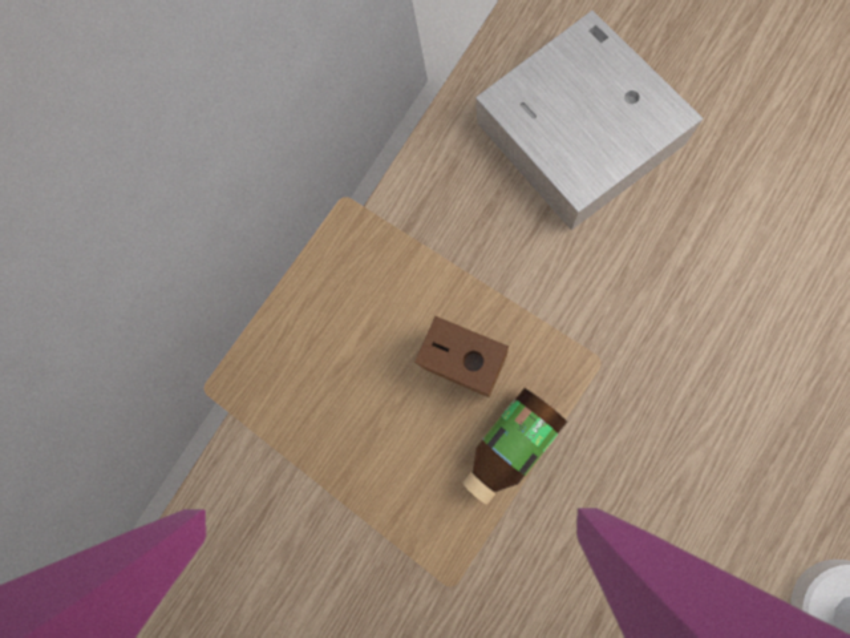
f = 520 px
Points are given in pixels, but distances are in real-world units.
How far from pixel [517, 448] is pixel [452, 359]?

10.0 cm

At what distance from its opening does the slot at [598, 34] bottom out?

1.0 cm

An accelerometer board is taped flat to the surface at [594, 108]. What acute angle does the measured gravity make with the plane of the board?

90°

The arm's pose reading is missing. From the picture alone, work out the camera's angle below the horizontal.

77°

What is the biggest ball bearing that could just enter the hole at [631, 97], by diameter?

1.5 cm

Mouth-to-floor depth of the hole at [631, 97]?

0.9 cm

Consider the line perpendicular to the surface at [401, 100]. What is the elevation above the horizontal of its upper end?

0°

